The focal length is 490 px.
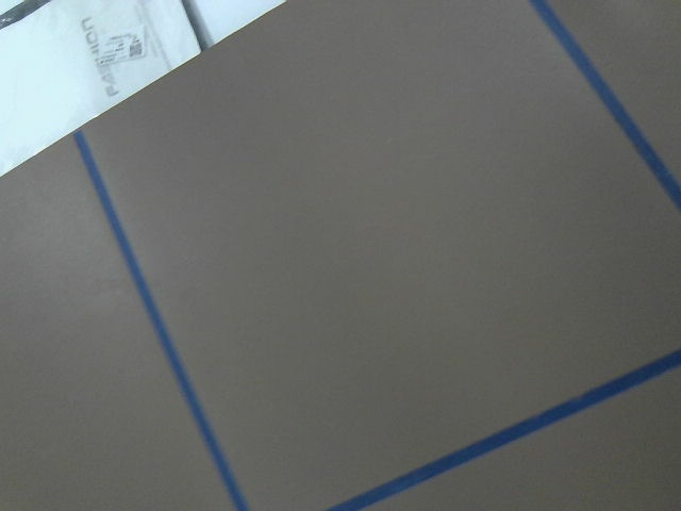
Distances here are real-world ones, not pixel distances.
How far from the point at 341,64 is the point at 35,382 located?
1.249ft

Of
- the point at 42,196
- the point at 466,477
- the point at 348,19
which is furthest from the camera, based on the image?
the point at 42,196

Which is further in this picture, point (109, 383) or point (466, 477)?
point (109, 383)

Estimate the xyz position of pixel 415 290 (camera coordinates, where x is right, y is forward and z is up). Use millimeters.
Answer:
(57, 378, -24)

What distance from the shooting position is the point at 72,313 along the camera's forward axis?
0.433 m

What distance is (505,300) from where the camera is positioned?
0.362 meters

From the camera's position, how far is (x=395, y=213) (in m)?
0.388

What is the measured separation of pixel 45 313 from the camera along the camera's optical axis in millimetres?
439

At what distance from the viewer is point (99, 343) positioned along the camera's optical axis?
0.424 metres

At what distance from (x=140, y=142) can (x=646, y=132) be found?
1.337 ft

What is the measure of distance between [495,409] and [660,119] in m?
0.239

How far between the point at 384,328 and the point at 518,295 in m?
0.101

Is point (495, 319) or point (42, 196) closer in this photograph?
point (495, 319)

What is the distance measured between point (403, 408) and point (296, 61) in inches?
11.64

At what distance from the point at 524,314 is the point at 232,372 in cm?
22.9

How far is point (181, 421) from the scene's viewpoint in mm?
401

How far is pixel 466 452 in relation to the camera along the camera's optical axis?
1.161ft

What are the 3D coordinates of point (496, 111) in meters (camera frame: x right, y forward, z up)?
(0.119, 0.380, 0.113)

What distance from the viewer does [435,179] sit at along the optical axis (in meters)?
0.385

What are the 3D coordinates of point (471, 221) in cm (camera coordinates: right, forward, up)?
(9.9, 37.5, 2.8)

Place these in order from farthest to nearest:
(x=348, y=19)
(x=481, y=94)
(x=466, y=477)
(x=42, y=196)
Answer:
(x=42, y=196), (x=348, y=19), (x=481, y=94), (x=466, y=477)

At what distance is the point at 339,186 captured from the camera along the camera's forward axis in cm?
40.0
